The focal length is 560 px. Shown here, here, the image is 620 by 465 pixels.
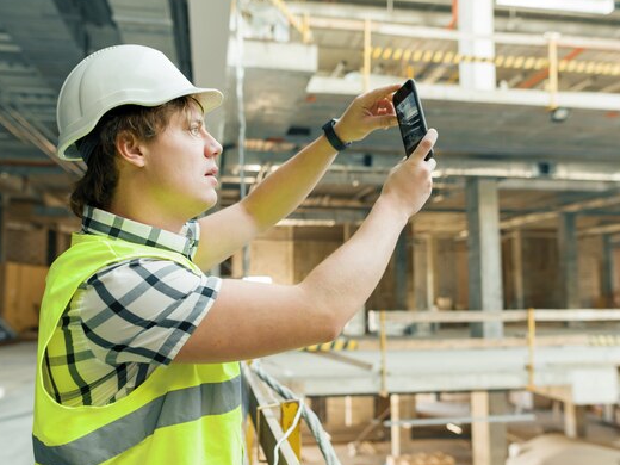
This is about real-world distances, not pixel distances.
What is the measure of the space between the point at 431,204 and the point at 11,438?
16662 mm

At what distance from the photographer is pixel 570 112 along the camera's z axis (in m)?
10.3

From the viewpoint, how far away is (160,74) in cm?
135

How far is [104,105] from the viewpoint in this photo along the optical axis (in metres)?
1.31

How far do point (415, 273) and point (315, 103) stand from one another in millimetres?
16280

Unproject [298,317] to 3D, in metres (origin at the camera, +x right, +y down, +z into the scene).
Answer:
(-0.02, 0.17, 1.12)

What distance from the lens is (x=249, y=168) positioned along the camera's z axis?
38.8 feet

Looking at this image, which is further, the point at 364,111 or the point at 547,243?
the point at 547,243

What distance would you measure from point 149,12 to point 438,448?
1754 centimetres

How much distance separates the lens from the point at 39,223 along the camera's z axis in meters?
23.0

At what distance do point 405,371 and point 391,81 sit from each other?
512cm

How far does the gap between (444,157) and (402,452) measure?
33.9 feet

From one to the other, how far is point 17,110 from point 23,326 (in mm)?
10870

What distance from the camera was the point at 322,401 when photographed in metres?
21.2

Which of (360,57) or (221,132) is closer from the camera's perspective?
(221,132)

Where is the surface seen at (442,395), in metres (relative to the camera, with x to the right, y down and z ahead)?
(5.92, 7.24, 24.53)

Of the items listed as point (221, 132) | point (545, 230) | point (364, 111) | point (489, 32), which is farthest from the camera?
point (545, 230)

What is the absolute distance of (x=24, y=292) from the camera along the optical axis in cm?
1910

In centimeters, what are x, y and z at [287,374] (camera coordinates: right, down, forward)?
(-33, 216, 843)

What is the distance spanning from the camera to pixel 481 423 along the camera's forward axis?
13.2 metres

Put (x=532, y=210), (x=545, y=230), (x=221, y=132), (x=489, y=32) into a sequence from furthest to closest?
(x=545, y=230)
(x=532, y=210)
(x=489, y=32)
(x=221, y=132)

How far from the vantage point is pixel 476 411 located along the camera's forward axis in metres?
13.6

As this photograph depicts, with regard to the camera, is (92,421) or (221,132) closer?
(92,421)
